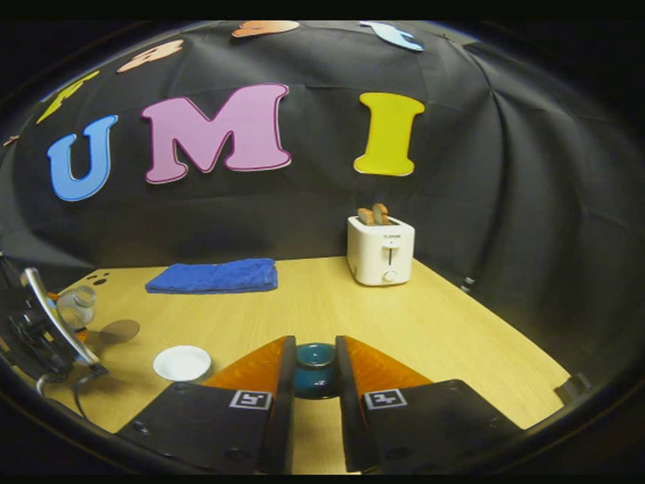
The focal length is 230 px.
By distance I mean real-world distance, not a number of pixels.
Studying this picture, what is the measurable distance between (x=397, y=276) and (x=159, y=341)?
47.6cm

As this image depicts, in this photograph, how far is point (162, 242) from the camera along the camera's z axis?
51.7 centimetres

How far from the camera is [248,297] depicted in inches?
16.73

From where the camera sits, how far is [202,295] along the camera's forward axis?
42.7 centimetres

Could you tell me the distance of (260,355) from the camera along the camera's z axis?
10.7 cm

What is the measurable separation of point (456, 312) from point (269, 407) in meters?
0.40

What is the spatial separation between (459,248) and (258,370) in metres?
0.67

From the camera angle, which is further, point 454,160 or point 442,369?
point 454,160

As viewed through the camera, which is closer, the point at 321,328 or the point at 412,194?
the point at 321,328

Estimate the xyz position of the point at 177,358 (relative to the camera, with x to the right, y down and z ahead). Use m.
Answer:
(-0.190, 0.165, 0.203)

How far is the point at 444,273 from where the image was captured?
24.60 inches

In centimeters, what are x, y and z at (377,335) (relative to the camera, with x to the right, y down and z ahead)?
(8.4, 15.6, 30.1)

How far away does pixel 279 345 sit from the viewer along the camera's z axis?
0.12 m

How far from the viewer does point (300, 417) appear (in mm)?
155

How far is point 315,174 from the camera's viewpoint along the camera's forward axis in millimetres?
492

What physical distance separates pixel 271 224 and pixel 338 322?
1.053 feet

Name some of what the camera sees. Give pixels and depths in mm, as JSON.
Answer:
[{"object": "dark teal teacup lid", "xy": [315, 370], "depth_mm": 107}, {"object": "folded blue towel", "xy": [213, 276], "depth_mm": 486}, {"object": "white toaster", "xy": [381, 252], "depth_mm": 420}, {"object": "wooden table", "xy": [431, 329], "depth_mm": 300}]
